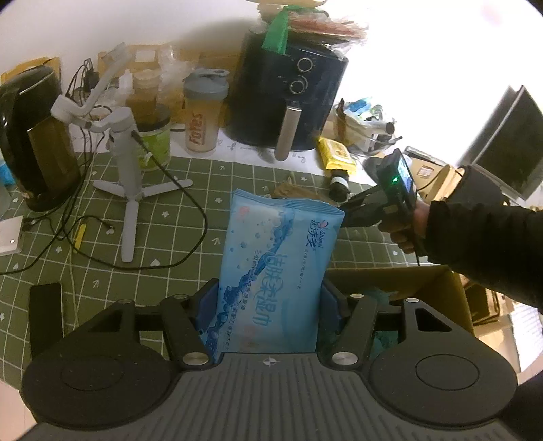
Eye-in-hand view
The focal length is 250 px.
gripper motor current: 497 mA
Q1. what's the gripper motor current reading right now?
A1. 497 mA

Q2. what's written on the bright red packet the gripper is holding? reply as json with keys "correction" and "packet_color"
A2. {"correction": "the packet in the gripper isn't red, it's light blue", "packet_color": "light blue"}

Q3. What's the length of the vector from the dark sleeve at pixel x=482, y=244 to the spot at x=279, y=33?
A3. 47.4 cm

Q4. What depth would a depth sensor at the camera report for the dark sleeve at pixel x=482, y=244?
A4. 27.6 cm

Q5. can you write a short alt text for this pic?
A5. a gripper holds a light blue packet over a cluttered table with a dark grid-patterned top.

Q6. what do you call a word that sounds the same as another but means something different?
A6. it's called a homophone, like "pair" and "pear".

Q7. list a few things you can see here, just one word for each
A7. packet, table, cables, gripper, sleeve

